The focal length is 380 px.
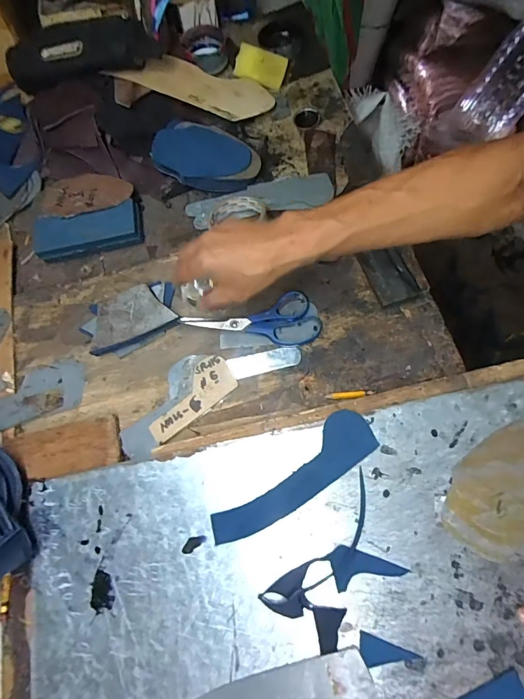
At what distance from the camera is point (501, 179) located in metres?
0.322

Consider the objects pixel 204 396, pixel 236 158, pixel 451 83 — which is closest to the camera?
pixel 204 396

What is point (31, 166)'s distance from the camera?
61.9 centimetres

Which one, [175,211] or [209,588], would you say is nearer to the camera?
[209,588]

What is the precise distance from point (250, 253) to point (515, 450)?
0.340 m

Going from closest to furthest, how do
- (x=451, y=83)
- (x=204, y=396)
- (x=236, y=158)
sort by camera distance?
(x=204, y=396) → (x=236, y=158) → (x=451, y=83)

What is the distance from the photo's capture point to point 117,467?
1.446ft

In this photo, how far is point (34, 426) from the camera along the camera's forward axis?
0.499 metres

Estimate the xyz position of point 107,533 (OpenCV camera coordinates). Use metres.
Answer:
(-0.173, 0.206, 0.425)

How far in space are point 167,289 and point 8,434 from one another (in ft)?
0.904

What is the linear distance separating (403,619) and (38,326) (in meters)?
0.568

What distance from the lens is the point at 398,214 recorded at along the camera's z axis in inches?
13.75

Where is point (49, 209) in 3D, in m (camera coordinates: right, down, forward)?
(-0.326, -0.215, 0.582)

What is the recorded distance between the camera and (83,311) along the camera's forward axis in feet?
1.756

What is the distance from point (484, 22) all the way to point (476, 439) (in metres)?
1.586

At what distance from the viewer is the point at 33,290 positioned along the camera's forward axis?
22.23 inches

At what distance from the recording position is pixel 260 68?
64.5 cm

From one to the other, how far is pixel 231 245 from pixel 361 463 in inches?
10.61

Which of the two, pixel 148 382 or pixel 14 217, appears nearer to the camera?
pixel 148 382

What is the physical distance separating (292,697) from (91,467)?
31.3cm

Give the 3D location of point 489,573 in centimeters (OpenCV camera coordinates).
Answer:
(22.3, 22.0, 37.3)

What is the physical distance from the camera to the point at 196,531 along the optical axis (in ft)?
1.365
